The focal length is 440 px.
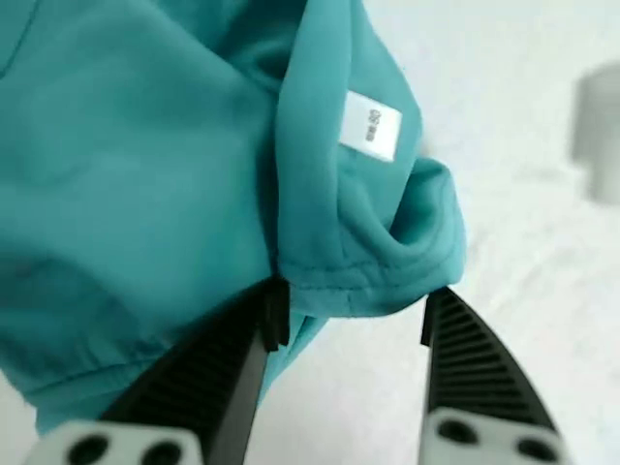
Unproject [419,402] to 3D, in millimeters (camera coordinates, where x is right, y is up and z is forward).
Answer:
(47, -71, 184)

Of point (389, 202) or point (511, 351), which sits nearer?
point (389, 202)

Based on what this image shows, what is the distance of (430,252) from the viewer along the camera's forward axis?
12.3cm

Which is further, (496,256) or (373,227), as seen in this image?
(496,256)

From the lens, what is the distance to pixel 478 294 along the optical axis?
0.17m

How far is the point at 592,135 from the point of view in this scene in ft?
0.48

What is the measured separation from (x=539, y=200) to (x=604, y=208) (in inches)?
0.92

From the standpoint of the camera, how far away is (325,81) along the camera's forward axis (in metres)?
0.12

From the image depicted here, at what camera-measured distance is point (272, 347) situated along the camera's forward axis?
12.2 centimetres

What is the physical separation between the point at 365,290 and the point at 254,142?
0.06 meters

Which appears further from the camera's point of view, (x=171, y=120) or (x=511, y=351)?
(x=511, y=351)

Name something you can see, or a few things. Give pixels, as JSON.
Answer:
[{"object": "teal shirt", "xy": [146, 165]}, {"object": "white label", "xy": [370, 127]}]

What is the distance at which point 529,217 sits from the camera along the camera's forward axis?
15.7cm

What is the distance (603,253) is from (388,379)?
9.4cm

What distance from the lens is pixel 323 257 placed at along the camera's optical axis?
0.13 meters

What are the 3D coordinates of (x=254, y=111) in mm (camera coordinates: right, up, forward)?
(-16, 36, 131)

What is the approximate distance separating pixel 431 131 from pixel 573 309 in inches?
3.54

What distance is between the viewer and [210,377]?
93 mm
